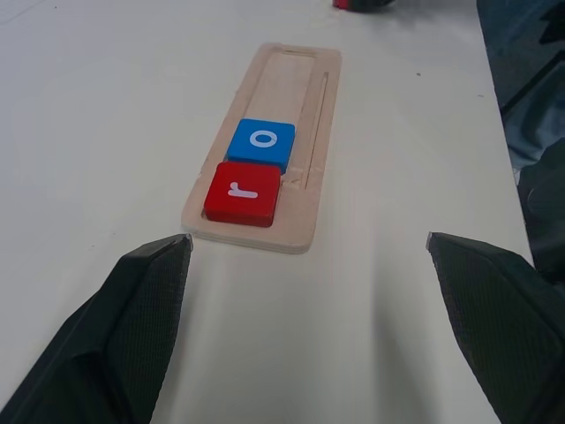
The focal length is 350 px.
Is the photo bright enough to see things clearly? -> Yes, it's well lit.
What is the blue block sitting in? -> A wooden tray.
How far into the scene is the wooden tray located at (x=305, y=190), counting from the camera? Answer in cm. -> 15.8 cm
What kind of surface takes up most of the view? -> A smooth white tabletop.
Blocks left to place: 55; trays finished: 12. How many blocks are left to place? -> There are 55 blocks left to place.
